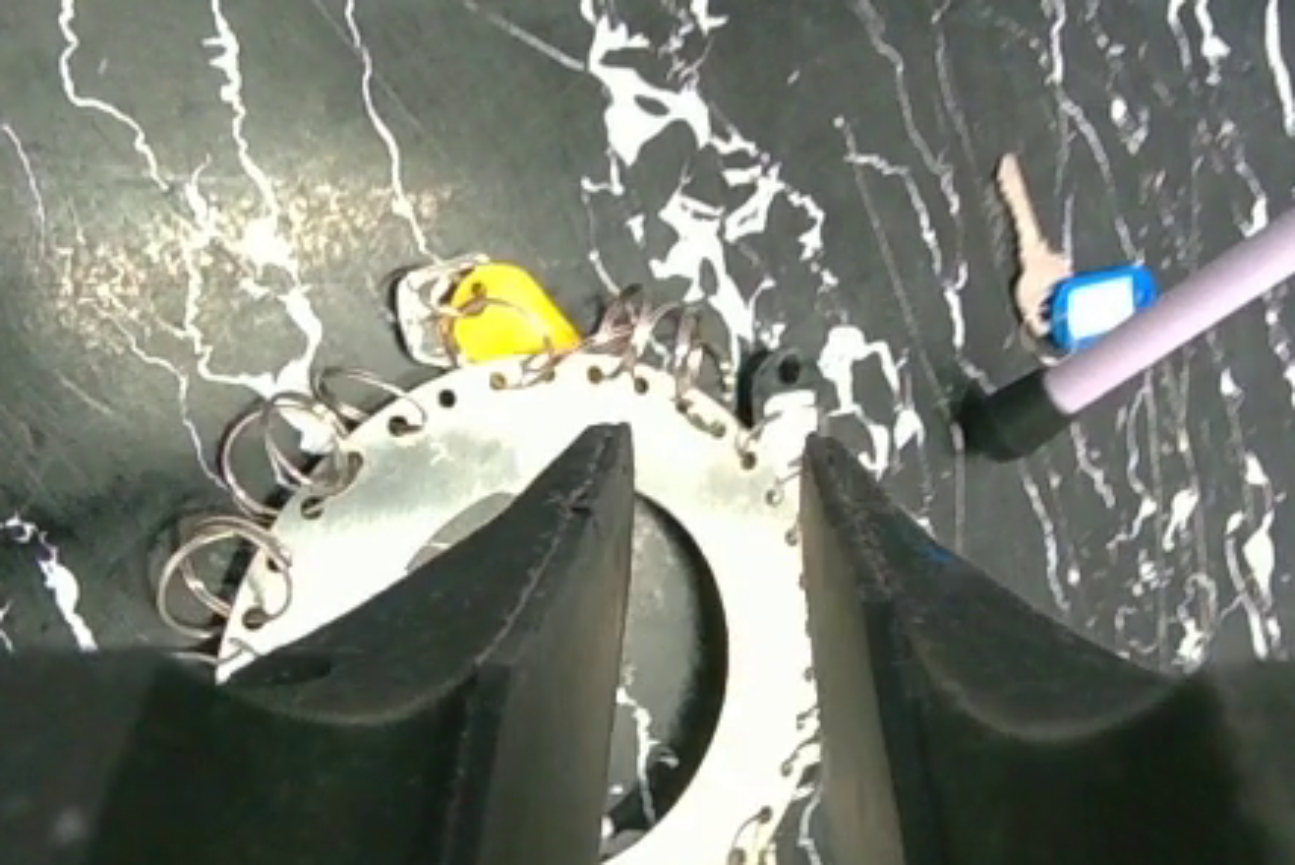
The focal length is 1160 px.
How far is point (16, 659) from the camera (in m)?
0.034
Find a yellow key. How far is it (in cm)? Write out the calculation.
Location: (502, 314)
Endpoints: (446, 318), (551, 303)
Span in the image = √((551 − 446)² + (318 − 303)²) = 106 px
Actual span ≈ 2.3 cm
Distance = focal length × actual span ÷ span in the image = 1160 × 2.3 ÷ 106 = 25.2 cm
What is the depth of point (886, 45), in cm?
31.3
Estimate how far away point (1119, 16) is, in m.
0.366
